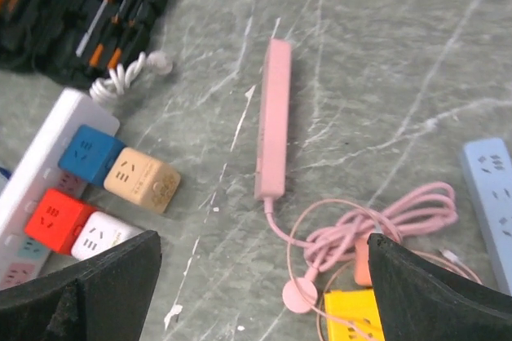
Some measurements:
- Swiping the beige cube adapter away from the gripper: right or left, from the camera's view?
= left
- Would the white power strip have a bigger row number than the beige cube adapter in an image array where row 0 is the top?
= yes
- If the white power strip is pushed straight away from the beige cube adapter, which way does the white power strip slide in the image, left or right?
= left
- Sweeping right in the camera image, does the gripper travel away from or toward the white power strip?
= away from
